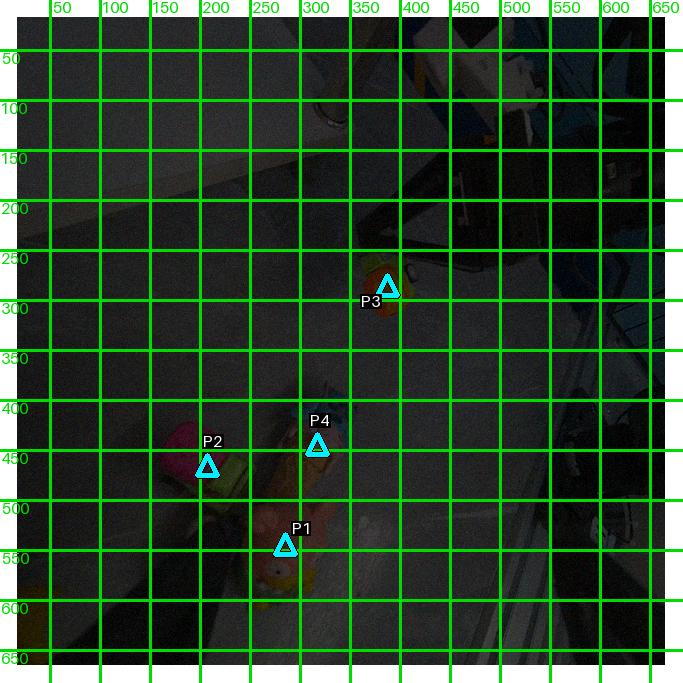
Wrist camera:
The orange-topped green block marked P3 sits 235 mm from the camera.
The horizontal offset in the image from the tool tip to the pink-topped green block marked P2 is 92 mm to the left.
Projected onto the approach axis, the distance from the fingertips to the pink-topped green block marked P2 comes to 79 mm.
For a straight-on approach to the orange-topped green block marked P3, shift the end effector 1 mm to the right and 9 mm up.
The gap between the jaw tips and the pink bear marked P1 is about 101 mm.
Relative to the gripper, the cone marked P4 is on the left.
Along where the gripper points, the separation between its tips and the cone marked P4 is 109 mm.
